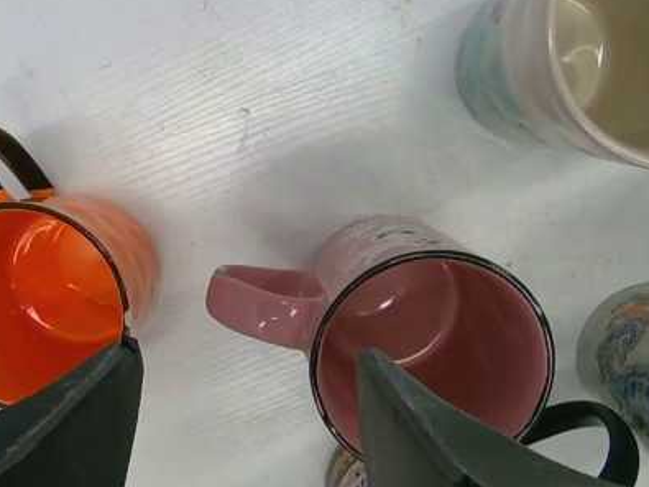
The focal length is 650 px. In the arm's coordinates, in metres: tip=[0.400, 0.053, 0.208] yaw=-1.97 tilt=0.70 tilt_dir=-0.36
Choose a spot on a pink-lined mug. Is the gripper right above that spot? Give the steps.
Pink-lined mug: at (395, 287)
Where the gripper would land: (264, 286)
Offset right in the image ≈ 0.063 m
Offset up in the image ≈ -0.018 m
Image right, in the arm's axes = (cos(yaw), sin(yaw)) = (cos(-1.97), sin(-1.97)) = (-0.389, -0.921)
Image up, in the arm's axes = (-sin(yaw), cos(yaw)) = (0.921, -0.389)
Move = offset right · image right + offset up · image up = 0.063 · (-0.389, -0.921) + (-0.018) · (0.921, -0.389) = (-0.041, -0.051) m
New position = tip + move = (0.400, 0.053) + (-0.041, -0.051) = (0.359, 0.002) m
Length of the move = √((-0.041)² + (-0.051)²) = 0.065 m
Lined up (within 0.02 m)? 0.065 ≥ 0.02, so no
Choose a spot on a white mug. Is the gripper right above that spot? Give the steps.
White mug: at (636, 46)
Where the gripper would land: (264, 286)
Offset right in the image ≈ 0.164 m
Offset up in the image ≈ 0.098 m
Image right, in the arm's axes = (cos(yaw), sin(yaw)) = (cos(-1.97), sin(-1.97)) = (-0.389, -0.921)
Image up, in the arm's axes = (-sin(yaw), cos(yaw)) = (0.921, -0.389)
Move = offset right · image right + offset up · image up = 0.164 · (-0.389, -0.921) + 0.098 · (0.921, -0.389) = (0.026, -0.189) m
New position = tip + move = (0.400, 0.053) + (0.026, -0.189) = (0.426, -0.136) m
Length of the move = √(0.026² + (-0.189)²) = 0.191 m
Lined up (within 0.02 m)? 0.191 ≥ 0.02, so no
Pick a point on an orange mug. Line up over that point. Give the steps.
Orange mug: at (36, 282)
Where the gripper would land: (264, 286)
Offset right in the image ≈ -0.125 m
Offset up in the image ≈ -0.018 m
Image right, in the arm's axes = (cos(yaw), sin(yaw)) = (cos(-1.97), sin(-1.97)) = (-0.389, -0.921)
Image up, in the arm's axes = (-sin(yaw), cos(yaw)) = (0.921, -0.389)
Move = offset right · image right + offset up · image up = -0.125 · (-0.389, -0.921) + (-0.018) · (0.921, -0.389) = (0.032, 0.122) m
New position = tip + move = (0.400, 0.053) + (0.032, 0.122) = (0.432, 0.175) m
Length of the move = √(0.032² + 0.122²) = 0.126 m
Lined up before the move (within 0.02 m)? 0.126 ≥ 0.02, so no
